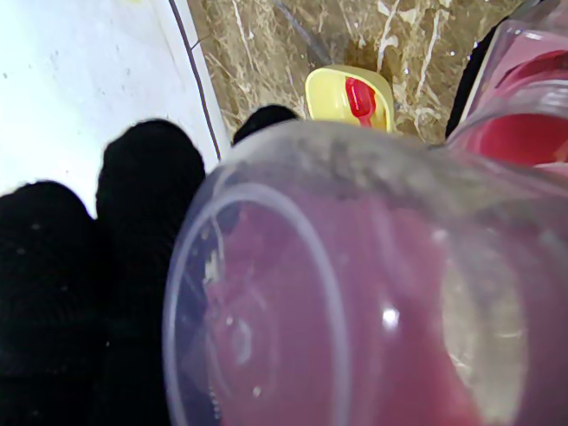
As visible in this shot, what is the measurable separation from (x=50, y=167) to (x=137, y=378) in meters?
0.416

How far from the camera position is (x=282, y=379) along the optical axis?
0.249 ft

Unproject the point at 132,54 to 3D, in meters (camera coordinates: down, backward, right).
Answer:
(-0.170, -0.500, -0.162)

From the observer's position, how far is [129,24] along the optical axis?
490 mm

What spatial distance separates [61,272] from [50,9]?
0.407m

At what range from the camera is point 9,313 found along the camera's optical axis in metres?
0.085

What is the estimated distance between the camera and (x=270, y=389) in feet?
0.251

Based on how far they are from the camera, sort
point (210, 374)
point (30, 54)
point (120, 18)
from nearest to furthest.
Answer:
1. point (210, 374)
2. point (30, 54)
3. point (120, 18)

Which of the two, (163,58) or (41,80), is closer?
(41,80)

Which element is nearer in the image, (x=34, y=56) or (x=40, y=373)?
(x=40, y=373)

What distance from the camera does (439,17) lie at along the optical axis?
378 mm

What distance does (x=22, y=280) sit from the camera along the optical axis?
8.4cm

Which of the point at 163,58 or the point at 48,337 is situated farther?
the point at 163,58

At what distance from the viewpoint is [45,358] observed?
3.35 inches

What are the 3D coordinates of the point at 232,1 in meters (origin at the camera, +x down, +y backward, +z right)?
(-0.237, -0.528, -0.059)

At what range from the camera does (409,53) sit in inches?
16.46

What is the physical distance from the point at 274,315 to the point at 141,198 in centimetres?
3.8

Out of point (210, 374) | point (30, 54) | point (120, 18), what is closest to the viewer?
point (210, 374)

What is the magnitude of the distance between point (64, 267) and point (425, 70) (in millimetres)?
395

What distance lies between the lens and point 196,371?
8.3 centimetres

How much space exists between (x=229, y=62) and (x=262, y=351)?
0.578 meters

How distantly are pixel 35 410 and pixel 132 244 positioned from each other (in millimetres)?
34

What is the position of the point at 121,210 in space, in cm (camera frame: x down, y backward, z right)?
(0.0, -9.4, -3.3)
